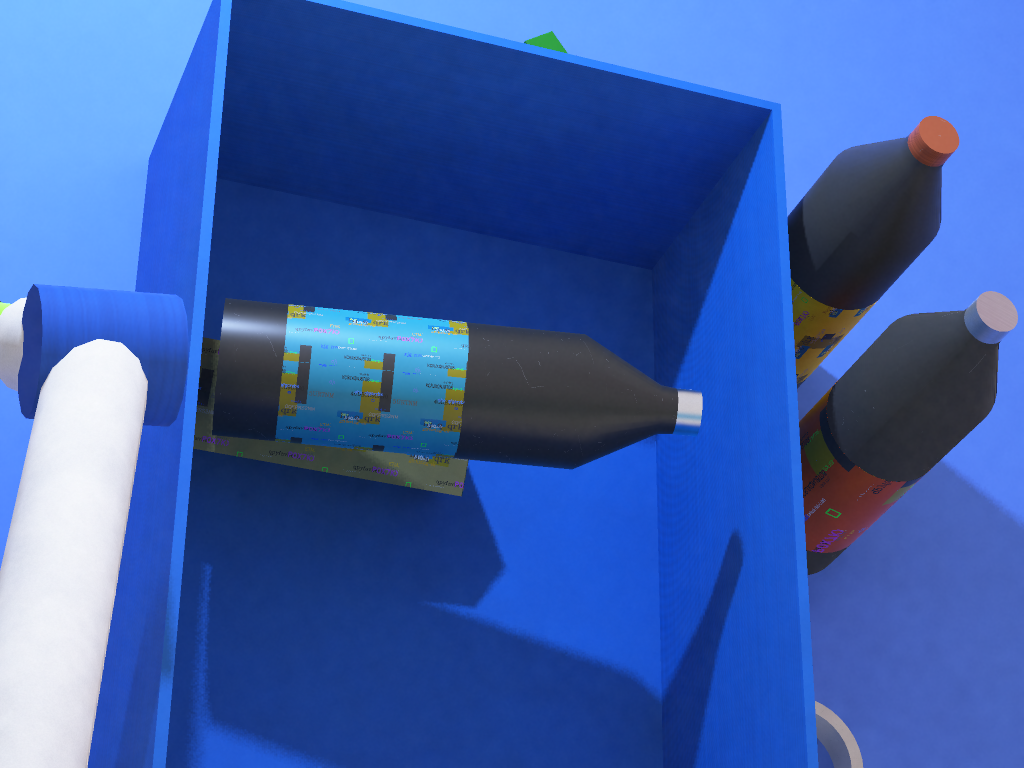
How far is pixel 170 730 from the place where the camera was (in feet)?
5.189

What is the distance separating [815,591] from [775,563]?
24.4 centimetres

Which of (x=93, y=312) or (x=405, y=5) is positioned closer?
(x=93, y=312)

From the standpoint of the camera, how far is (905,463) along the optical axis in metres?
1.664

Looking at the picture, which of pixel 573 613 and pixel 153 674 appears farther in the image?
pixel 573 613

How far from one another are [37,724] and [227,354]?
47.8 centimetres

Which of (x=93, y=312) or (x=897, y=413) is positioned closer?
(x=93, y=312)

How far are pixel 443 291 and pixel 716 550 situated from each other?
30.1 centimetres

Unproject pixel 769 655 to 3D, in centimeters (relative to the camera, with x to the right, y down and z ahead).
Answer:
(16.2, 17.1, 155.9)

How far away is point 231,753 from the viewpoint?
1.588 meters

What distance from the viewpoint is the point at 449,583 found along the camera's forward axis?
5.593 feet

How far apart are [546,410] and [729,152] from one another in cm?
30.9

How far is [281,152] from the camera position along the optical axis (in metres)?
1.774

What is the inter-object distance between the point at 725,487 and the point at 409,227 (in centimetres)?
33.1

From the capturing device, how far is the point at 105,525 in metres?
1.222

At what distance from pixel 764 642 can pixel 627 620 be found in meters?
0.188

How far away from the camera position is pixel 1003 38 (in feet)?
7.108

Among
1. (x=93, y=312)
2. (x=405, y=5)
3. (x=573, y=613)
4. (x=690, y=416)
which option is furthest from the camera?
(x=405, y=5)

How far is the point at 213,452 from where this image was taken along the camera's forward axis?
5.546 ft

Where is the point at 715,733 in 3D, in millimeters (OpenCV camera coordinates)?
(133, 228, 1617)

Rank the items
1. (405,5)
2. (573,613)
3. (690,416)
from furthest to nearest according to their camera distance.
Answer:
1. (405,5)
2. (573,613)
3. (690,416)

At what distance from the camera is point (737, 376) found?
169.5cm

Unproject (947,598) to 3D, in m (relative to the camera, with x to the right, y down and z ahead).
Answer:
(0.326, 0.160, 1.850)
